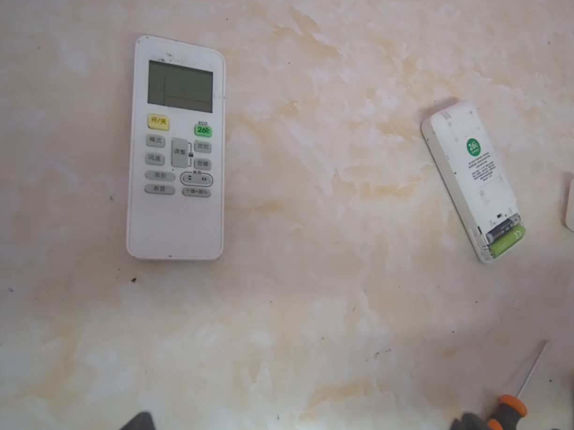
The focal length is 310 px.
Estimate how far from the lens the remote near [473, 175] is. Use millimetres.
Answer: Around 264 mm
How long is it, the remote near [473, 175] (millimetres)?
Answer: Around 127 mm
Find the distance between the thing near [328, 312] and the remote near [473, 175]. Use millimetres.
Answer: Around 165 mm
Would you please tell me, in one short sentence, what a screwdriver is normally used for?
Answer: It is normally used for tightening or loosening screws.
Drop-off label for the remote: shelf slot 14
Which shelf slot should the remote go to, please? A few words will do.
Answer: Shelf slot 14.
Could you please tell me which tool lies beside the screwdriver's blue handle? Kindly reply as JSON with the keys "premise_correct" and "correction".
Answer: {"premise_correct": false, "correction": "The screwdriver's handle is orange and black, not blue."}
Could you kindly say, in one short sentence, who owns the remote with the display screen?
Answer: I'm sorry, but the photo can't tell me who owns it.
